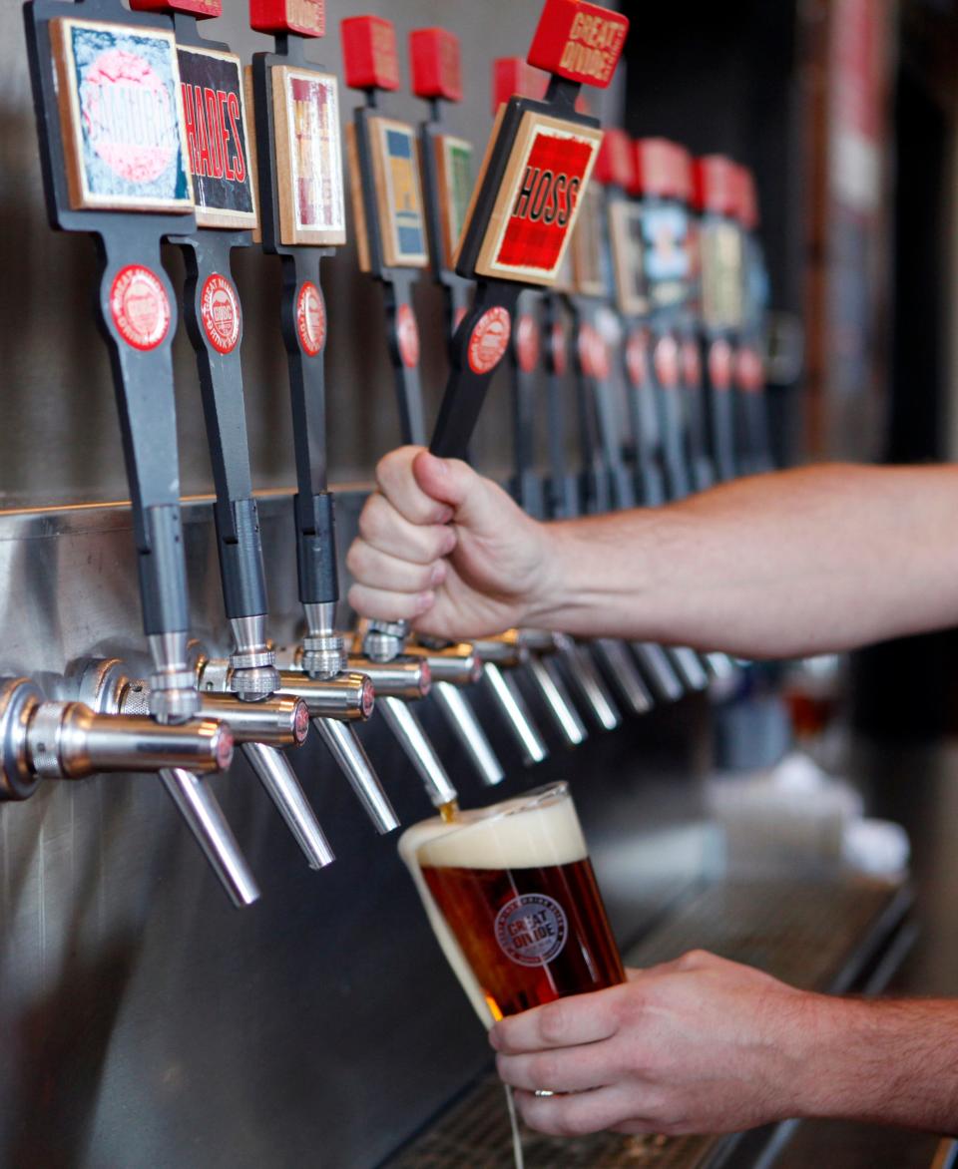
Seen from the camera, the spot at x=330, y=934 lies at a depth of 131.8 cm.
The beer tap lever at x=394, y=273 and the beer tap handle at x=150, y=448 differ in depth, and the closer of them is the beer tap handle.
Relative to the camera, the pint glass at x=514, y=903 is deeper than the wooden tap label at x=122, y=117 by 17.9 cm.
Measured from the camera, the spot at x=131, y=242 is 93.8 cm away.
